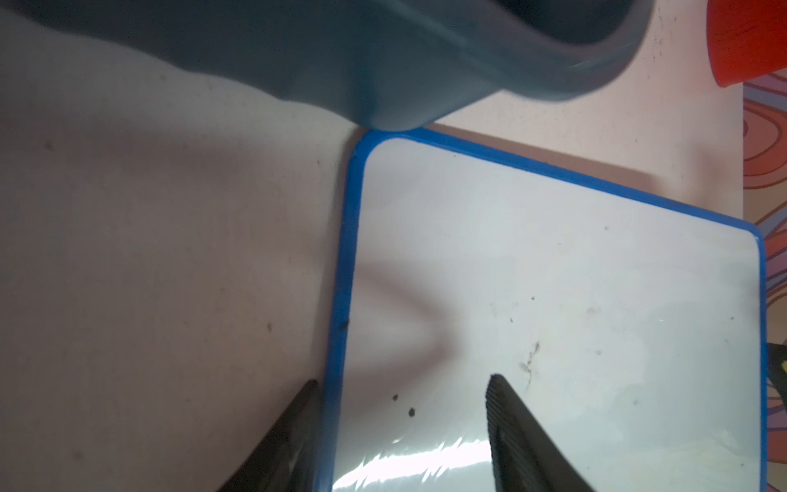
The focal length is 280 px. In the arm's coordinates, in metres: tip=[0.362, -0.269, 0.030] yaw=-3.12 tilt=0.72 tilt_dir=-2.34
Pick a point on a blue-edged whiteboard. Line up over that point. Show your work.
Blue-edged whiteboard: at (526, 270)
Going straight down, the gripper lands at: (373, 380)
Gap right in the picture ≈ 0.085 m
Gap up in the picture ≈ 0.037 m
Picture right, in the arm's axes = (cos(yaw), sin(yaw)) = (cos(-3.12), sin(-3.12)) = (-1.000, -0.022)
Picture up, in the arm's axes = (-sin(yaw), cos(yaw)) = (0.022, -1.000)
Move = gap right × picture right + gap up × picture up = 0.085 × (-1.000, -0.022) + 0.037 × (0.022, -1.000) = (-0.084, -0.039) m
New position = tip + move = (0.362, -0.269) + (-0.084, -0.039) = (0.278, -0.308) m
Distance to move = √((-0.084)² + (-0.039)²) = 0.093 m
Lined up already (within 0.02 m)? 0.093 ≥ 0.02, so no
